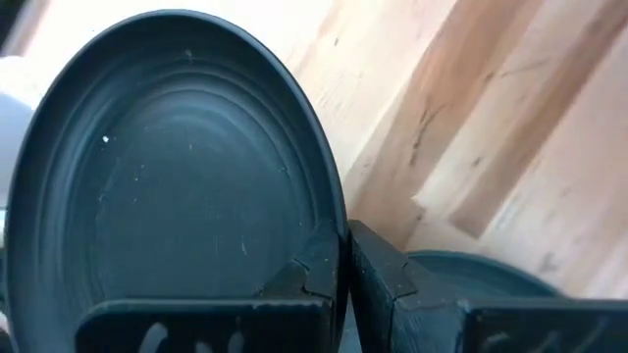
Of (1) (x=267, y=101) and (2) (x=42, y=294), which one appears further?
(2) (x=42, y=294)

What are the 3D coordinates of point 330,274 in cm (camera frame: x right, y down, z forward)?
(0.3, 2.0, 6.7)

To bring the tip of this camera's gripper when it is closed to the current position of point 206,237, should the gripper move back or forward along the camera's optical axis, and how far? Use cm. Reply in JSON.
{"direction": "forward", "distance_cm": 2.8}

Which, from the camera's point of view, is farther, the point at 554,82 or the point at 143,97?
the point at 554,82

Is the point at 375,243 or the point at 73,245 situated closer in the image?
the point at 375,243

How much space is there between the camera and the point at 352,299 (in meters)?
0.089

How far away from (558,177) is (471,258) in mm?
70

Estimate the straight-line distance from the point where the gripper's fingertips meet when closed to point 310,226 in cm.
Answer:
1.7

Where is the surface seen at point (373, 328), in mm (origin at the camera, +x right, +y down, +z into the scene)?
(13, 34, 73)

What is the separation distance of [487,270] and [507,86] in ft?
0.361

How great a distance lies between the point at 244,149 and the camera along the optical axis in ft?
0.440

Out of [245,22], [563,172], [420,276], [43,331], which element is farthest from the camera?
[245,22]

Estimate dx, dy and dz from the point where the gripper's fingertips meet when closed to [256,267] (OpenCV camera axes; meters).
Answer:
(-0.034, 0.017, 0.020)

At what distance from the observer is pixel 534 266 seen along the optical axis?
0.183 m

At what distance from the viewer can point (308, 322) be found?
0.113ft

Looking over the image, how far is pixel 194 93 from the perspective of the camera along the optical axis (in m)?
0.141

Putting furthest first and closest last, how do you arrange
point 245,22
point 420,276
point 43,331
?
1. point 245,22
2. point 43,331
3. point 420,276

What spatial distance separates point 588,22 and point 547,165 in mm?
87

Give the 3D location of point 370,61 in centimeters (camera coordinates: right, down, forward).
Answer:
(3.6, -7.7, 20.8)

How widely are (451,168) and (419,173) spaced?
19 mm

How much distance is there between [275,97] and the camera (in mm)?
123

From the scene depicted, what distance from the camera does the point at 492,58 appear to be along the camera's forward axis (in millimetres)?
194

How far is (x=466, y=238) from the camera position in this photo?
191mm

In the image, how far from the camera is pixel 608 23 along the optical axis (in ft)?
0.599

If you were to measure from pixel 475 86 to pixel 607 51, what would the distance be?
0.073 meters

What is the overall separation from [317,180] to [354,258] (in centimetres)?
3.8

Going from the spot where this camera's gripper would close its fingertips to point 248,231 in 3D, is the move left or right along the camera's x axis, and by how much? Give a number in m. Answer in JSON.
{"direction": "left", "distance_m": 0.038}
